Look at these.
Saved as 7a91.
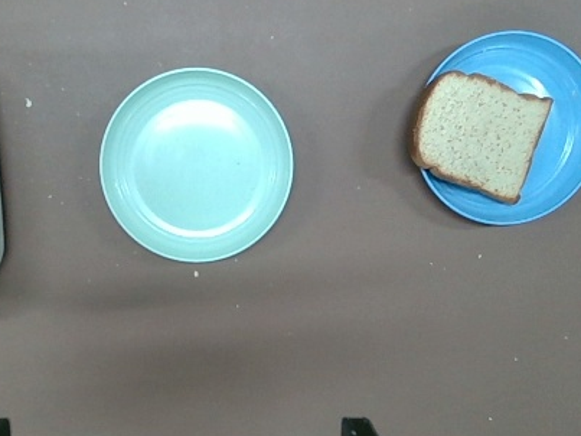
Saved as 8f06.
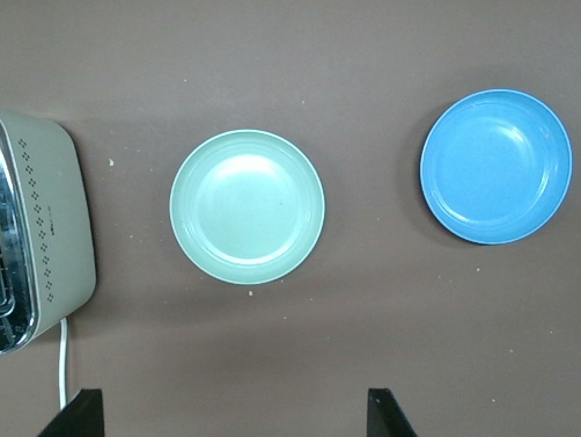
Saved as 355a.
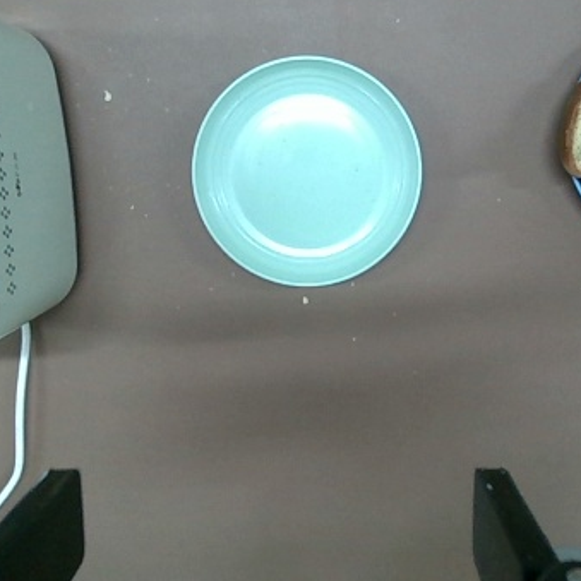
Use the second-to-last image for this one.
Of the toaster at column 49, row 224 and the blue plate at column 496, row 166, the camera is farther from the blue plate.
